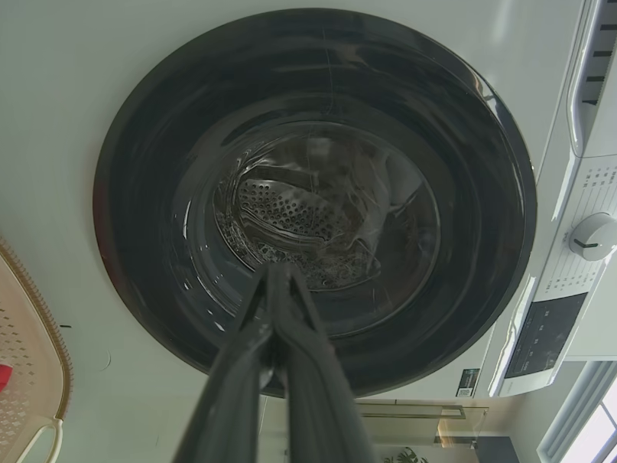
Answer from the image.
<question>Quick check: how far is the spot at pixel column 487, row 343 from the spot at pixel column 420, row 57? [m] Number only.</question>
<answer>0.402</answer>
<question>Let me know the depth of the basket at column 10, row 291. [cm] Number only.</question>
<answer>39.5</answer>
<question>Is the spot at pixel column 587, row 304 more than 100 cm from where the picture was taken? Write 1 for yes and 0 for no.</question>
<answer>0</answer>
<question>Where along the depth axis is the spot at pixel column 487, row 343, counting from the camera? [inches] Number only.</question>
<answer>21.3</answer>
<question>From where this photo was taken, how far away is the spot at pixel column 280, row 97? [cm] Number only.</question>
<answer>37.2</answer>
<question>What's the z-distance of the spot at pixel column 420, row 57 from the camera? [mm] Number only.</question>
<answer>344</answer>
